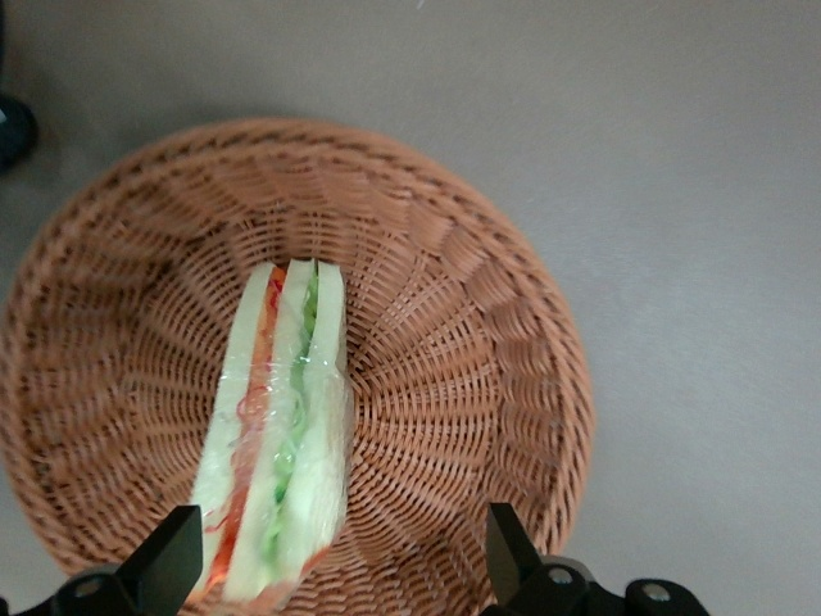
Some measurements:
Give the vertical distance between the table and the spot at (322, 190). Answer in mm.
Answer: 29 millimeters
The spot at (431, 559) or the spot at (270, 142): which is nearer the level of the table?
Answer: the spot at (431, 559)
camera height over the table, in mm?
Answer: 275 millimeters
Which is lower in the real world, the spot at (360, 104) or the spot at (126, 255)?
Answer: the spot at (360, 104)
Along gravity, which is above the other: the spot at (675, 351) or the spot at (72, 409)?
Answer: the spot at (72, 409)
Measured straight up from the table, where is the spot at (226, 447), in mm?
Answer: 94 millimeters
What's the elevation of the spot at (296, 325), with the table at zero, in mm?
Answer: 52 millimeters
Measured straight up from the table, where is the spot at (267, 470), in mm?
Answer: 101 millimeters
